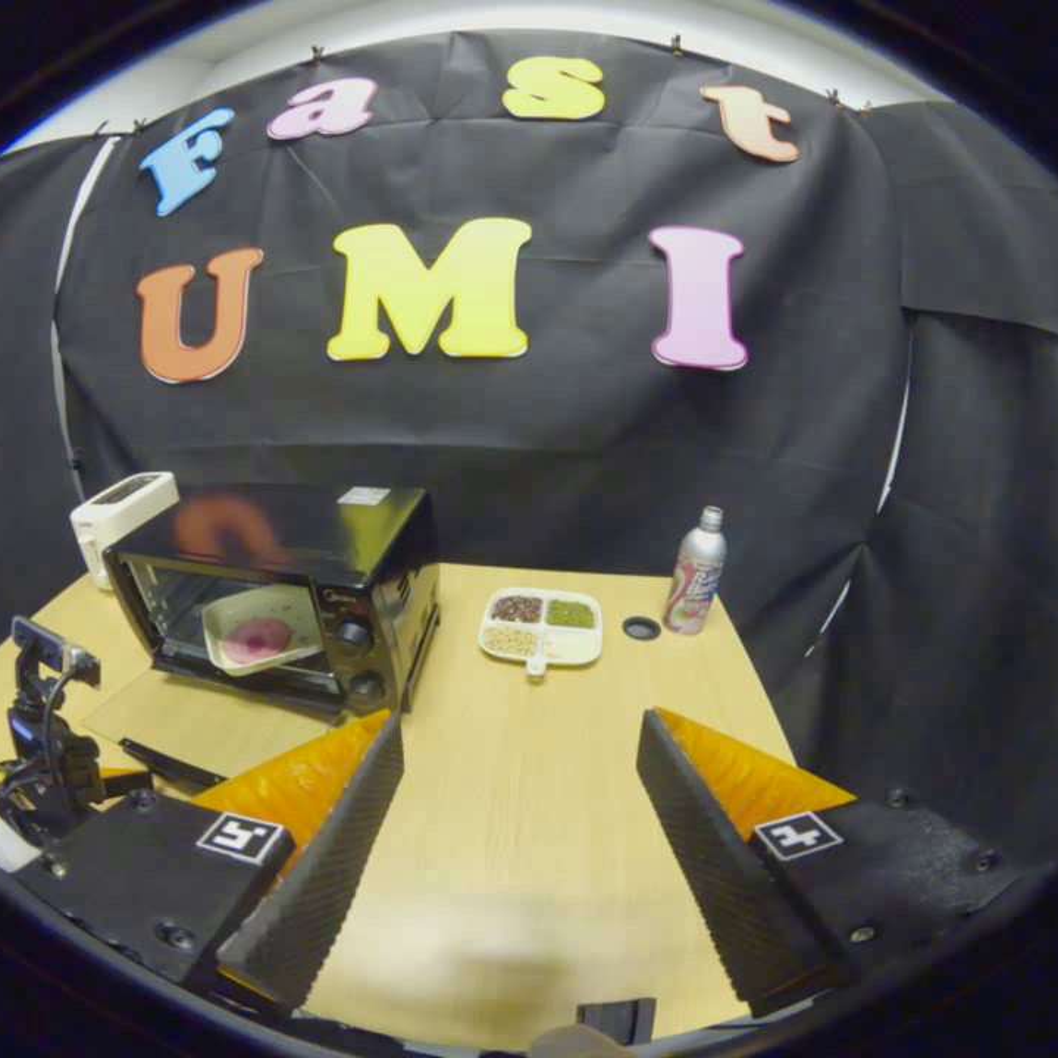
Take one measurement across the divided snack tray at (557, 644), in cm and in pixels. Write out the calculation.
Actual size ≈ 16.0 cm
Edge pixels: (480, 627), (601, 638)
Apparent size = √((601 - 480)² + (638 - 627)²) = 121 px
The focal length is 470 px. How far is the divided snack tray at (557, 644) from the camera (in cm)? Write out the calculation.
Distance from the camera = focal length × actual size / apparent size = 470 × 16.0 / 121 = 62.1 cm
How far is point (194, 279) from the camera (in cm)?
60.5
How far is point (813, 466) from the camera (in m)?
0.714
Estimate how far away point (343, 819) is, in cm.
8.4
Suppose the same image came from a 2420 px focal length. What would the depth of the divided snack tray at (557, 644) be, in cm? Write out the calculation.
Distance from the camera = focal length × actual size / apparent size = 2420 × 16.0 / 121 = 320.0 cm
